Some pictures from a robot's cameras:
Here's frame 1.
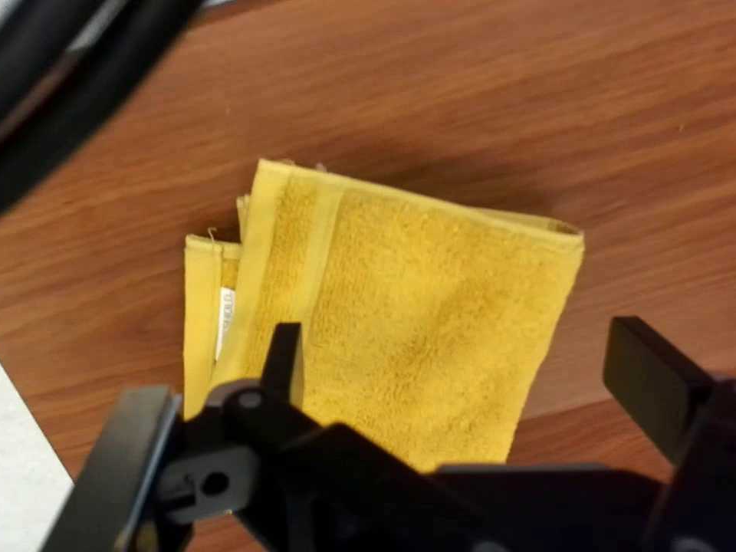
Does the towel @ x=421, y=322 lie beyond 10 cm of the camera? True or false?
True
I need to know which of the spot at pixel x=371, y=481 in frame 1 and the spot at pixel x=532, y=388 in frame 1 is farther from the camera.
The spot at pixel x=532, y=388 in frame 1
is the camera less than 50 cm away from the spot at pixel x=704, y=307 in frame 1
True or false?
True
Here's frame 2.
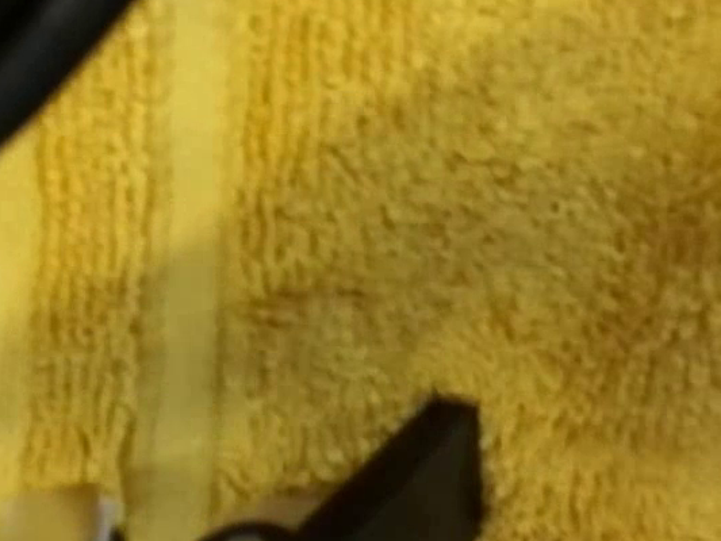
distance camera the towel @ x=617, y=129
12.6 cm
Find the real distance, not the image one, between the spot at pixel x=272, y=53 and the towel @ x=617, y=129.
4.6 cm
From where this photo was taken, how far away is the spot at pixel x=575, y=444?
13.5 cm
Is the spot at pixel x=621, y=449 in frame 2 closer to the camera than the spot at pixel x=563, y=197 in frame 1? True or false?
True
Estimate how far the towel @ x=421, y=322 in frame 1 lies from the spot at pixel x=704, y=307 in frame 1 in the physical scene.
15.2 cm
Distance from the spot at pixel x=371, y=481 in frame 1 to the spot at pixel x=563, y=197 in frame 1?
21.5 cm
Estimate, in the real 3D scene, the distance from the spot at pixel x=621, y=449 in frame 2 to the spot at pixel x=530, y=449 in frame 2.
1.3 cm
